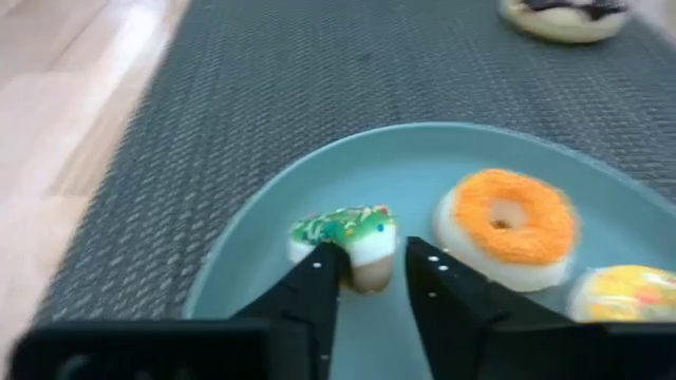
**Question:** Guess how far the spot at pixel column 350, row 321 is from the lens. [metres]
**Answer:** It's 0.115 m away.

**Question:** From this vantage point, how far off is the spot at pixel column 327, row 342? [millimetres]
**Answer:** Around 77 mm.

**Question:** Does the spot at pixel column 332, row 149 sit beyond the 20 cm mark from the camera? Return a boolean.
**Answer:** False

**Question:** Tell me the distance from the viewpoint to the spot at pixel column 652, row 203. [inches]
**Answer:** About 5.1 in from the camera.

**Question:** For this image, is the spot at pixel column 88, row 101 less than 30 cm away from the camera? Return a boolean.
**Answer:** True

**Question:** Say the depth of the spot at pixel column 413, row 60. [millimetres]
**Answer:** Approximately 228 mm.

